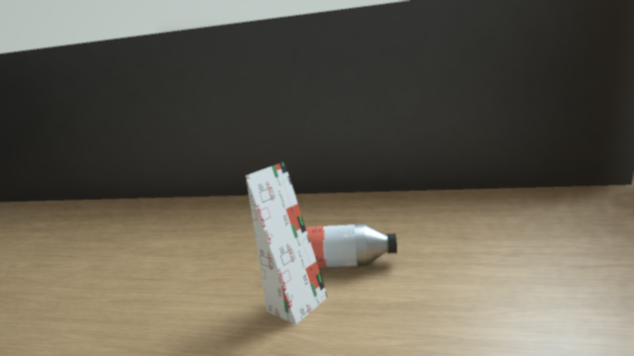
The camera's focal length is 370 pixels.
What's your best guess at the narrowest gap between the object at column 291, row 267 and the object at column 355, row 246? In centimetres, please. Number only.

2.8

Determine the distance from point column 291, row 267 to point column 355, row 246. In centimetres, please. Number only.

11.7

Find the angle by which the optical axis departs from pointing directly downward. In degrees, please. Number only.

74

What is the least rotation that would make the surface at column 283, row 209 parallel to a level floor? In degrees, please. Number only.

75

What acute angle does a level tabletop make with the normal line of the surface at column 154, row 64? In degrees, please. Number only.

0

